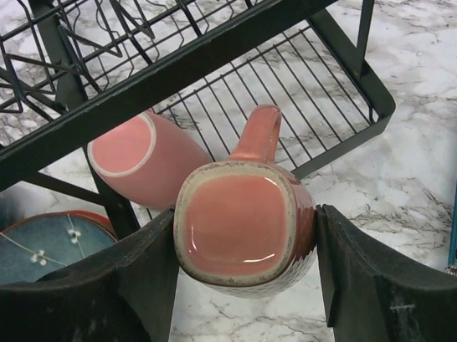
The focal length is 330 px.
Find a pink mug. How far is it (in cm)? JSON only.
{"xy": [146, 157], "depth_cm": 24.6}
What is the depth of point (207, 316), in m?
0.33
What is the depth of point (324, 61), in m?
0.39
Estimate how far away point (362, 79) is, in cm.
33.1
